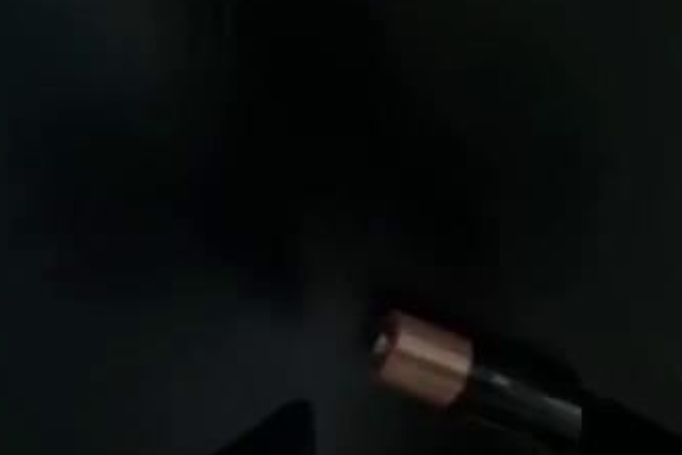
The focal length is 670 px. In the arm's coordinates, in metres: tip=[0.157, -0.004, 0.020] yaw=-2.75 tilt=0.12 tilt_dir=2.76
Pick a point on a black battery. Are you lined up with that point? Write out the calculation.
Black battery: pixel (474, 376)
Spot straight below the gripper: (420, 362)
Error right in the image ≈ 0.011 m
Error up in the image ≈ -0.005 m
Image right, in the arm's axes = (cos(yaw), sin(yaw)) = (cos(-2.75), sin(-2.75)) = (-0.924, -0.382)
Image up, in the arm's axes = (-sin(yaw), cos(yaw)) = (0.382, -0.924)
Move = error right · image right + error up · image up = 0.011 · (-0.924, -0.382) + (-0.005) · (0.382, -0.924) = (-0.012, 0.000) m
New position = tip + move = (0.157, -0.004) + (-0.012, 0.000) = (0.145, -0.004) m
Distance to move = √((-0.012)² + 0.000²) = 0.012 m
Lined up (within 0.02 m)? 0.012 < 0.02, so yes
